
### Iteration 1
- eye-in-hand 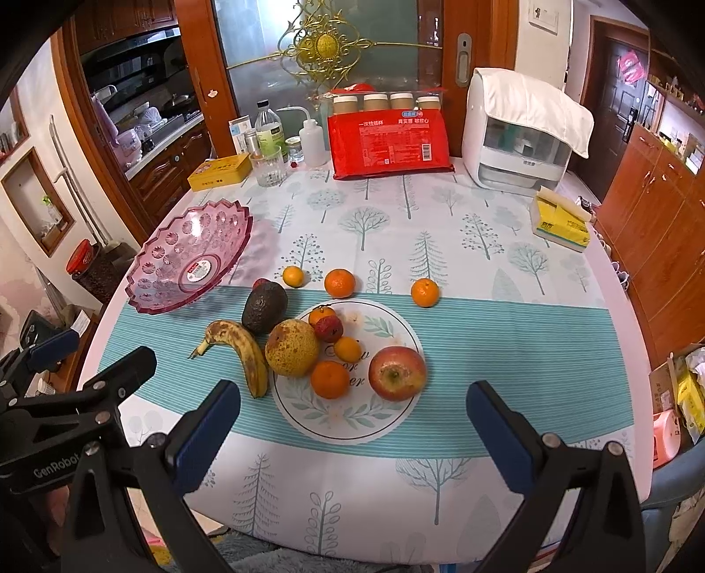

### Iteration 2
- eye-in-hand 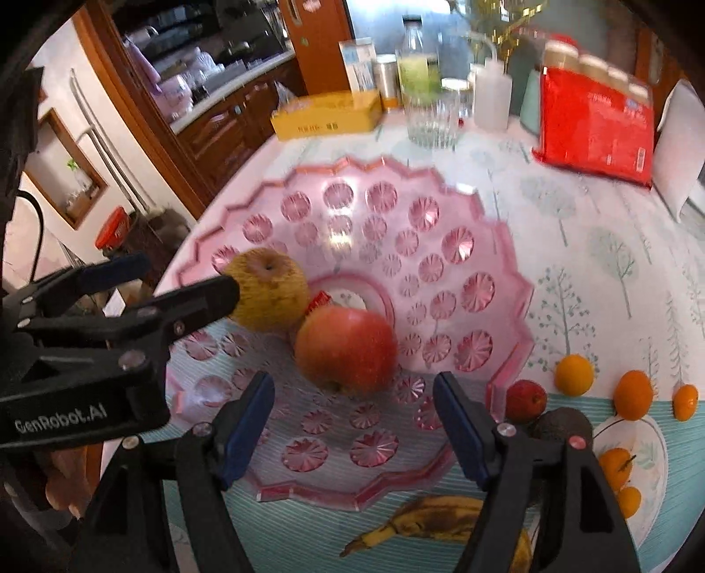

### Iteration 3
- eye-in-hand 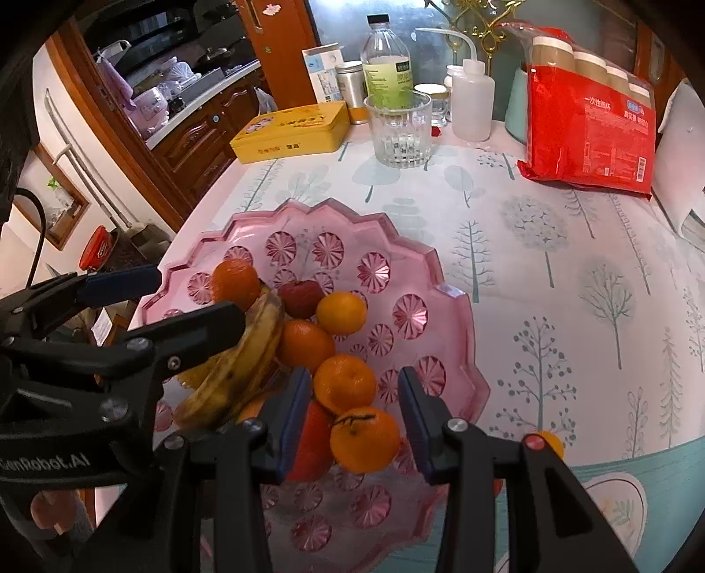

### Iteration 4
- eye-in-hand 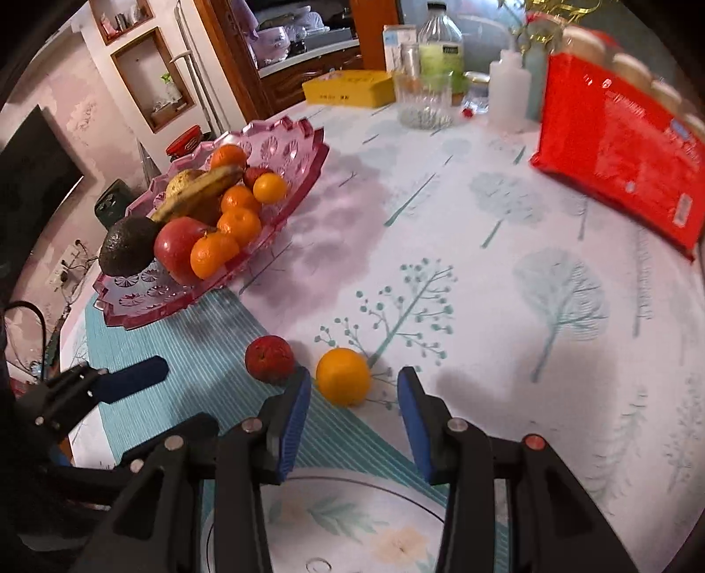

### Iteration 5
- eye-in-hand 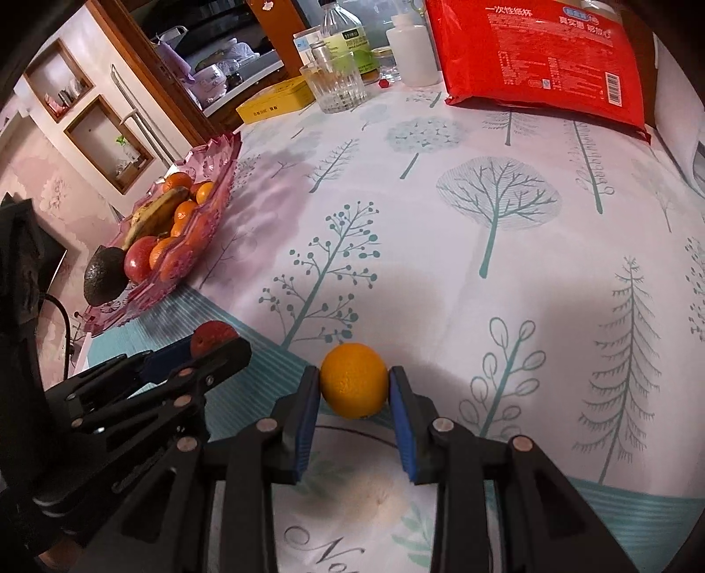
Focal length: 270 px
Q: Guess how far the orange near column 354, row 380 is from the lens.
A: 11.0 cm, roughly.
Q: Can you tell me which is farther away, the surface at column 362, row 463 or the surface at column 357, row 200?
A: The surface at column 357, row 200.
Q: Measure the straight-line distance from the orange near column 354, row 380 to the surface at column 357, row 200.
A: approx 15.5 cm
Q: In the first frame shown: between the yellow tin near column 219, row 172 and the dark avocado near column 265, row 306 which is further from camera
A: I think the yellow tin.
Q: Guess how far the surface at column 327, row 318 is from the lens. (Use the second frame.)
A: Somewhere near 16.2 cm.
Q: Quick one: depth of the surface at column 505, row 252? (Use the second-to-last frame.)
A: Looks like 19.6 cm.
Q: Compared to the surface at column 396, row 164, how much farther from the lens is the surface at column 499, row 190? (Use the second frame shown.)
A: Close to 5.9 cm.
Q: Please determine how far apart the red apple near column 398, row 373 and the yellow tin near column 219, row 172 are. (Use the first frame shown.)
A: It's about 69.2 cm.
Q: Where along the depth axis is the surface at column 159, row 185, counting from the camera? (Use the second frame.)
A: Looks like 89.2 cm.
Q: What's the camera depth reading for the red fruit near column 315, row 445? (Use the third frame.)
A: About 13.8 cm.
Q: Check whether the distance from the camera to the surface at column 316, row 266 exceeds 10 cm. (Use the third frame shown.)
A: yes
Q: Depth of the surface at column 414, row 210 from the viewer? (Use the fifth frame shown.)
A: Around 18.7 cm.
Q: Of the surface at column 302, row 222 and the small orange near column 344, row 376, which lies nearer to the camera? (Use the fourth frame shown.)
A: The small orange near column 344, row 376, it seems.
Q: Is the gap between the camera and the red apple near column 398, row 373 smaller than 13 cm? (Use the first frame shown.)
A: no
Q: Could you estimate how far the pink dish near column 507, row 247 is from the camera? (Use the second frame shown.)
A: The camera is 15.8 cm from the pink dish near column 507, row 247.
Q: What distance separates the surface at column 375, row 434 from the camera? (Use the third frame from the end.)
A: 13.0 cm or so.
